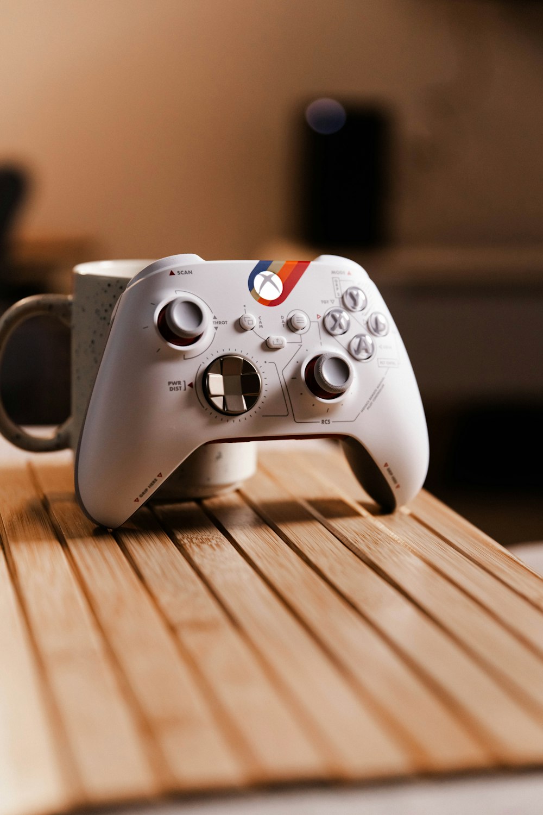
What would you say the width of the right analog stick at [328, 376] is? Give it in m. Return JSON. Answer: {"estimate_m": 0.020}
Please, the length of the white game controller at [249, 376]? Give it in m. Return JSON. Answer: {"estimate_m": 0.138}
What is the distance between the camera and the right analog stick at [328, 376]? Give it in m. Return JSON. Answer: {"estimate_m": 0.606}
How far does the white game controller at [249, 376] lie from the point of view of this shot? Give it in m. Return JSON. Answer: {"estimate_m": 0.600}
